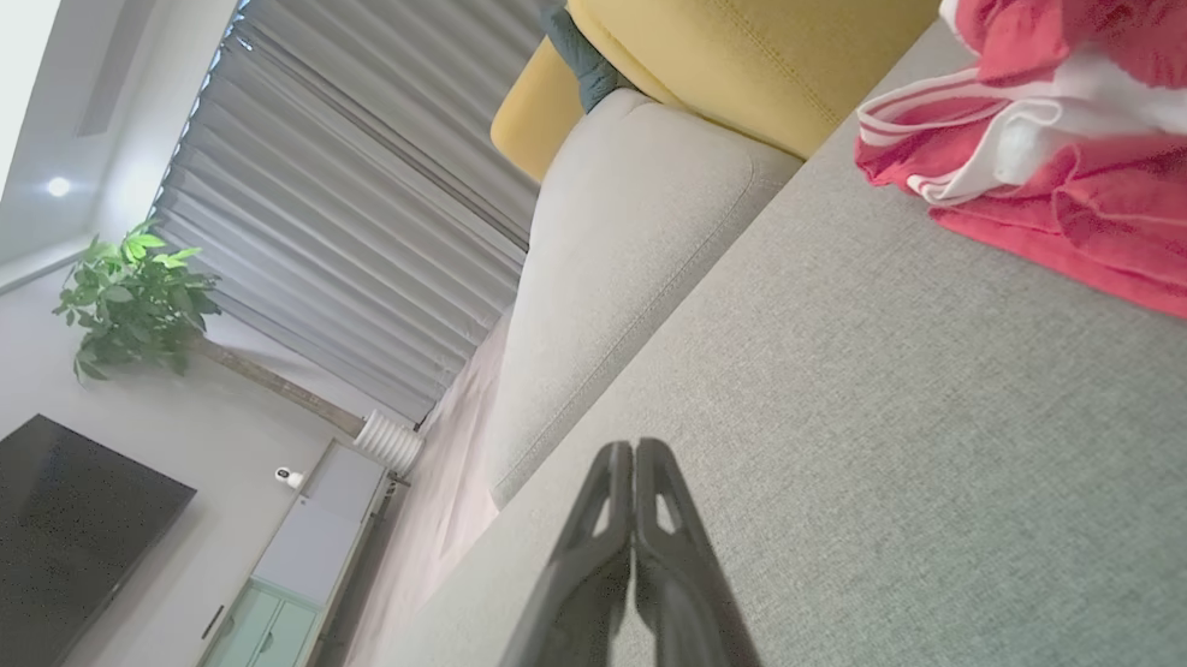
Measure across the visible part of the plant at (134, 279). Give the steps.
Physical size ≈ 68.3 cm
Opposite edges: (131, 232), (141, 360)
Apparent size = √((141 - 131)² + (360 - 232)²) = 128 px
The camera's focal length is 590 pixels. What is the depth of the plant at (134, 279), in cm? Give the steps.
Distance from the camera = focal length · physical size / apparent size = 590 · 68.3 / 128 = 314.8 cm
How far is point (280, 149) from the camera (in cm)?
343.9
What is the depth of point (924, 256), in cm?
24.3
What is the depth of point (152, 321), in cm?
307.2
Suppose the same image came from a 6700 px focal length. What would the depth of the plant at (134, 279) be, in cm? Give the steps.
Distance from the camera = focal length · physical size / apparent size = 6700 · 68.3 / 128 = 3575.1 cm
